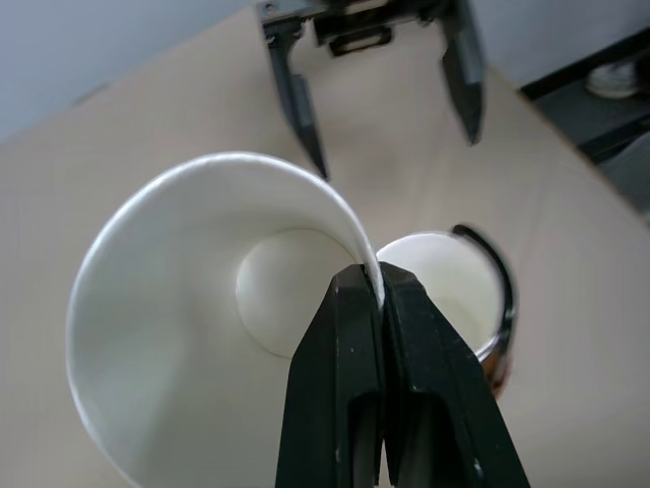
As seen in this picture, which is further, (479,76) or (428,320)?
(479,76)

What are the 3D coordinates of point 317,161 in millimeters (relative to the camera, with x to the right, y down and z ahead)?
(-4, -43, 204)

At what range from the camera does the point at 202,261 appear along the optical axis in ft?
0.429

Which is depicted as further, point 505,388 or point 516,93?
point 516,93

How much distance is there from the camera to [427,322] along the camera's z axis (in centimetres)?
6.9

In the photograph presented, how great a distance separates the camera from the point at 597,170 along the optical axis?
314mm

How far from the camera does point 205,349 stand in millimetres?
130

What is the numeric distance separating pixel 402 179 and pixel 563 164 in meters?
0.130

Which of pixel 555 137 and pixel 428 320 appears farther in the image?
pixel 555 137

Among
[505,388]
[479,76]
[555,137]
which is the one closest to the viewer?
[479,76]

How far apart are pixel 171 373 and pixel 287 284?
0.171ft

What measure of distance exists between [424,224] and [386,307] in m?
0.272

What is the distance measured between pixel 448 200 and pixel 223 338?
9.92 inches

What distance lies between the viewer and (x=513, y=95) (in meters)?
0.361

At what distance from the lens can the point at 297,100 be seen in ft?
0.633

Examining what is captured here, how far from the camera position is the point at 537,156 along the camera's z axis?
1.090 feet

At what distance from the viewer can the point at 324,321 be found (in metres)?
0.070

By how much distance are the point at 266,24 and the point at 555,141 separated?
0.864 ft

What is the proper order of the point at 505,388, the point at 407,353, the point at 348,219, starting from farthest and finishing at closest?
the point at 505,388 > the point at 348,219 > the point at 407,353

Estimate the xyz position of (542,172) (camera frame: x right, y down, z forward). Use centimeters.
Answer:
(17.8, -6.1, 32.5)

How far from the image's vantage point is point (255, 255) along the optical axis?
0.147 metres

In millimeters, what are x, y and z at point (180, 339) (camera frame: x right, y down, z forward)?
(-44, 28, 121)

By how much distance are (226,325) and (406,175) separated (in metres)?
0.256
